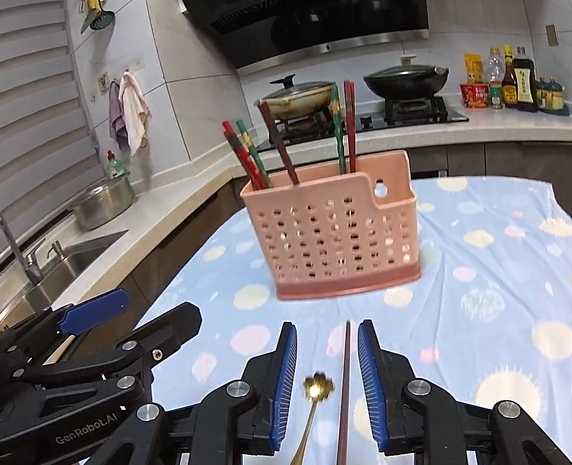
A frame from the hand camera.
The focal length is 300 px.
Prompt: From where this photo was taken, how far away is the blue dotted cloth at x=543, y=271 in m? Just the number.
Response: 0.263

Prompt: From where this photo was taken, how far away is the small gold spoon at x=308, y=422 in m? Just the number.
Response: 0.218

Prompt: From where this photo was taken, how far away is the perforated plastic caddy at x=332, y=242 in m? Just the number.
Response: 0.323

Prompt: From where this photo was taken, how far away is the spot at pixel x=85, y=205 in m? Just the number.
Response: 0.849

